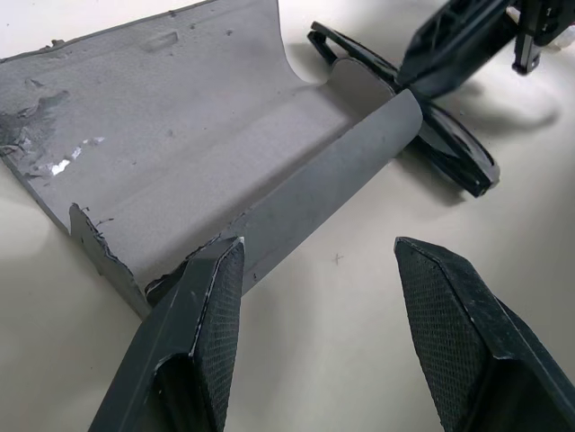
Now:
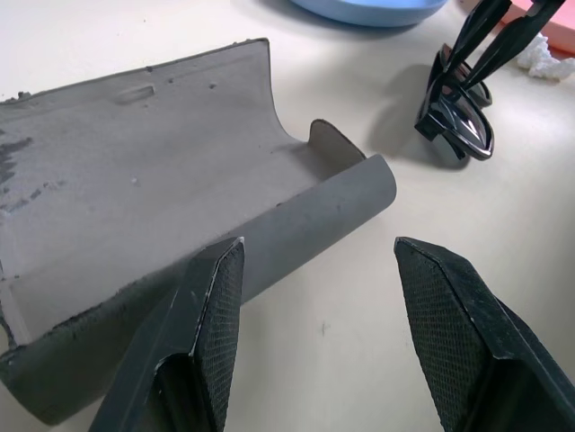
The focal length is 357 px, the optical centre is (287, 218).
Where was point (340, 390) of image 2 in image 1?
[353, 325]
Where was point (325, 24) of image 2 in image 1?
out of view
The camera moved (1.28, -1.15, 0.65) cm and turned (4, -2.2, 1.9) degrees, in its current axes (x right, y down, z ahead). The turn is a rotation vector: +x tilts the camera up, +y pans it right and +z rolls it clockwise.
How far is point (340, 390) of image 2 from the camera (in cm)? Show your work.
Same point in image 1: (353, 325)
Lens distortion: small
Without the rotation = (353, 325) rotated by (-4, 2.2, -1.9) degrees = (373, 351)
Parallax in y = 351 - 390 = -39 px
Pixels from centre = 351 - 218 = 133 px
Depth = (focal length * move down - pixels from centre * move ahead) / parallax = (357 * (-1.15) - 133 * 0.65) / (-39) = (-410.55 - 86.45) / (-39) = -497 / (-39) = 12.7 cm
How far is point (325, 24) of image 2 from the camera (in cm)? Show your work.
Same point in image 1: out of view, so can't triangulate
Depth ≈ 30.0 cm
